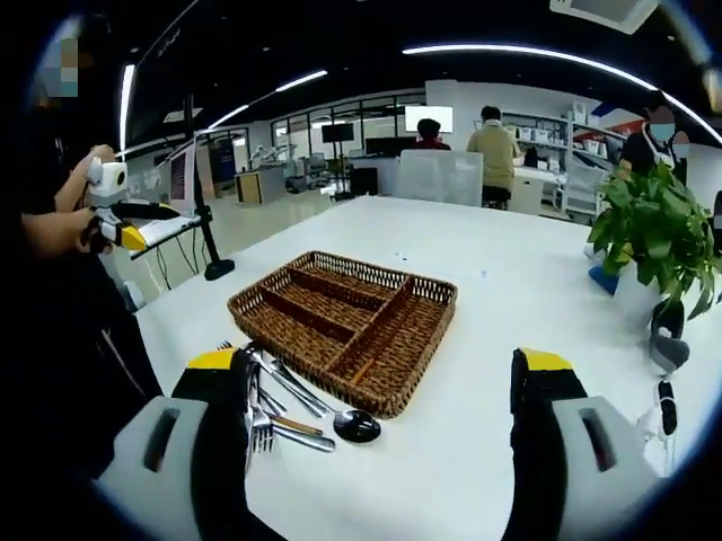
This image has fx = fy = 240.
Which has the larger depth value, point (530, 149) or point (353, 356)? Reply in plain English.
Point (530, 149) is further away.
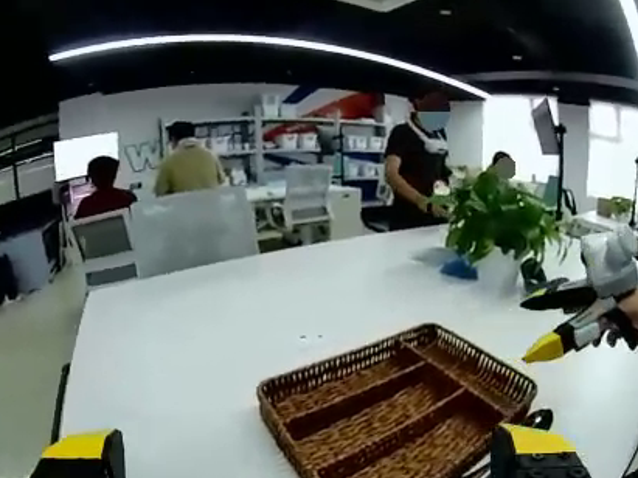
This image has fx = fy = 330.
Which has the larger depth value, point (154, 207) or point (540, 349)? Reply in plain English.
Point (154, 207) is further away.
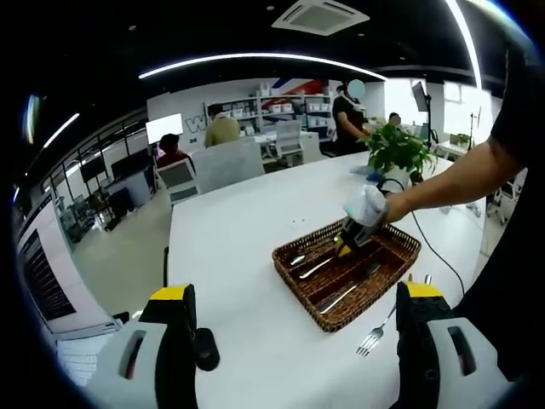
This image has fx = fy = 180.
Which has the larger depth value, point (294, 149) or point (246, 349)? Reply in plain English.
Point (294, 149) is further away.
